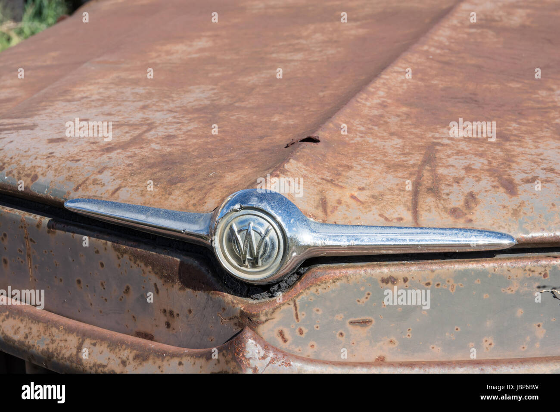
Tell me if the circular chrome medallion at column 249, row 244 would slide into a 20 centimeters opening without touching the sides. (yes/no)
yes
Which object is longer along its longest side, the chrome hood emblem at column 283, row 232 or the hole in rusted metal at column 304, row 141? Use a full sentence.
Comparing the real dimensions of the chrome hood emblem at column 283, row 232 and the hole in rusted metal at column 304, row 141, the bigger is the chrome hood emblem.
